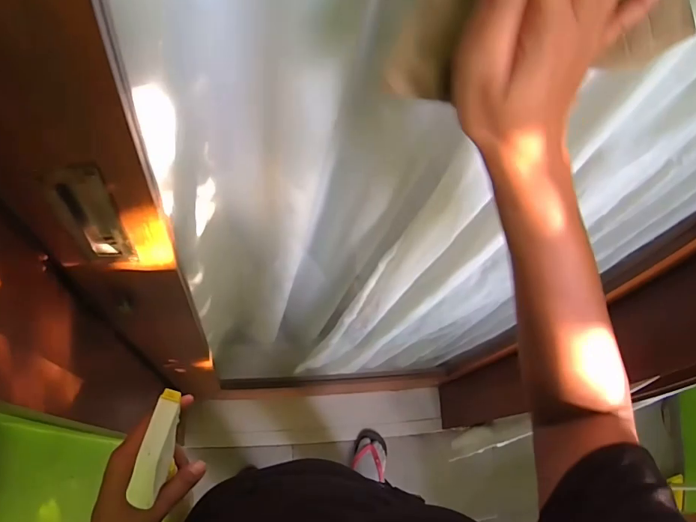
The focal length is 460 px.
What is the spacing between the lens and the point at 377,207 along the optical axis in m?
0.559

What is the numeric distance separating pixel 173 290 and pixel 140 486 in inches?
8.96

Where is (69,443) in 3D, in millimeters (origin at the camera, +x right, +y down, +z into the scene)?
(-467, 310, 639)

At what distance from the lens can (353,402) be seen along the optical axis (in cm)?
138.7

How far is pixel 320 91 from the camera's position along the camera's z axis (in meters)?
0.369

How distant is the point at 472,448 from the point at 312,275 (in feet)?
2.469

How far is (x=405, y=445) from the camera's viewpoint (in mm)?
1327

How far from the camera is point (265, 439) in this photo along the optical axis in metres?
1.282

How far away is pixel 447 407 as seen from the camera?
1.405 meters

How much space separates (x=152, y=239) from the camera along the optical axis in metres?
0.361

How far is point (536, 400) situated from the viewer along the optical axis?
1.030ft

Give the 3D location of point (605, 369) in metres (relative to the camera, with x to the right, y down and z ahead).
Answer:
(0.181, 0.068, 0.278)

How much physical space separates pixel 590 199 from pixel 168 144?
16.18 inches

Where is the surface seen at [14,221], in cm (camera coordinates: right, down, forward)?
(-25.6, -3.8, 29.2)

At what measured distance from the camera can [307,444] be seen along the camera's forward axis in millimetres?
1311
